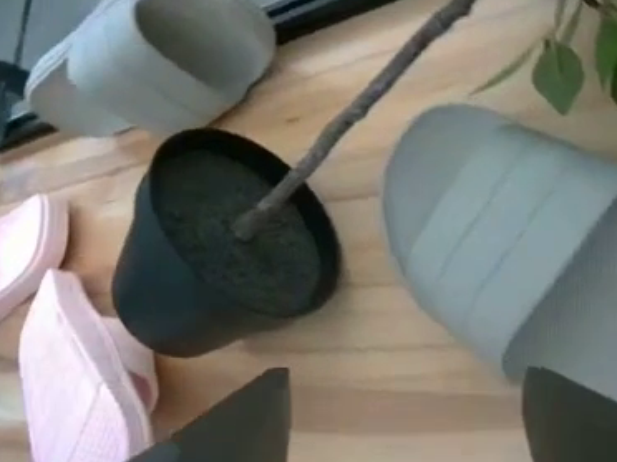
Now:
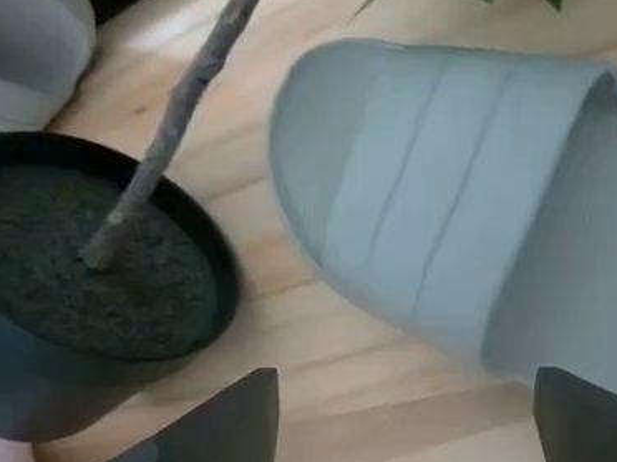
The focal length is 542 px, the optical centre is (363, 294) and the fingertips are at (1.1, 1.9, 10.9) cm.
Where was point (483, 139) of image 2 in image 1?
[538, 210]
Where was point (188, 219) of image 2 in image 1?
[311, 214]
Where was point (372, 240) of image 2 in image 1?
[444, 265]
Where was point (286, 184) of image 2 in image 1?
[391, 207]
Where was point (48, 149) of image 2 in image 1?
[230, 146]
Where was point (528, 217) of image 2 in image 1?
[559, 272]
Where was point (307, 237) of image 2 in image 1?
[398, 251]
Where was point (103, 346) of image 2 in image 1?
[234, 297]
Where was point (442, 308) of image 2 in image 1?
[483, 326]
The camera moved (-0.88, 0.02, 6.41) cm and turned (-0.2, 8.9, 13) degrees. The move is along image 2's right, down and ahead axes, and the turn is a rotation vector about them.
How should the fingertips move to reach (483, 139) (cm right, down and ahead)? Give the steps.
Same point in image 1: (538, 210)
Lens distortion: small
Without the rotation = (538, 210) rotated by (0.2, -8.9, -13) degrees = (427, 184)
Parallax in x = 427 - 483 = -56 px
Pixels from centre = 427 - 363 = 64 px
Depth = (focal length * move right - pixels from centre * move ahead) / parallax = (542 * (-0.88) - 64 * 6.41) / (-56) = (-476.96 - 410.24) / (-56) = -887.2 / (-56) = 15.8 cm
Right of the camera = (x - centre x) * depth / focal length = (483 - 363) * 15.8 / 542 = 3.5 cm
Down from the camera = (y - centre y) * depth / focal length = (139 - 294) * 15.8 / 542 = -4.5 cm
From the fingertips = (right, down, depth) - fingertips = (3.5, -4.5, 15.8) - (1.1, 1.9, 10.9) = (2.4, -6.4, 4.9) cm
If I closed now, would that point be between the fingertips? no
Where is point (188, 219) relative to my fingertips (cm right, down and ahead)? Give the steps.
Same point in image 1: (311, 214)
Lens distortion: small
Without the rotation = (311, 214) rotated by (0.2, -8.9, -13) degrees = (207, 234)
Parallax in x = 207 - 188 = 19 px
Pixels from centre = 207 - 363 = -156 px
Depth = (focal length * move right - pixels from centre * move ahead) / parallax = (542 * (-0.88) - (-156) * 6.41) / 19 = (-476.96 - (-999.96)) / 19 = 523 / 19 = 27.5 cm
Right of the camera = (x - centre x) * depth / focal length = (188 - 363) * 27.5 / 542 = -8.9 cm
Down from the camera = (y - centre y) * depth / focal length = (219 - 294) * 27.5 / 542 = -3.8 cm
From the fingertips = (right, down, depth) - fingertips = (-8.9, -3.8, 27.5) - (1.1, 1.9, 10.9) = (-10.0, -5.7, 16.6) cm
If I closed now, would that point be between the fingertips? no
